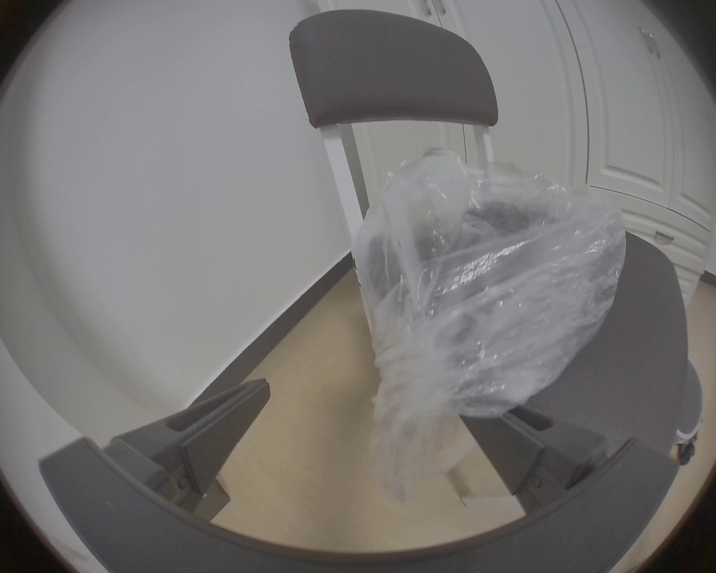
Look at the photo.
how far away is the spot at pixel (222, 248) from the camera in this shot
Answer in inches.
Approximately 21.4 inches.
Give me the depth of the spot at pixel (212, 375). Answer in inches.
Approximately 21.6 inches.
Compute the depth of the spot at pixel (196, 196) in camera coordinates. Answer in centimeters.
Approximately 44.1 centimeters.
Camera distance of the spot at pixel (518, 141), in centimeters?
Approximately 40.7 centimeters.
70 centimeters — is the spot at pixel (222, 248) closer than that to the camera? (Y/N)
Y.
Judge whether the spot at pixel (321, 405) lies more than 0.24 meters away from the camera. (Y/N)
Y.
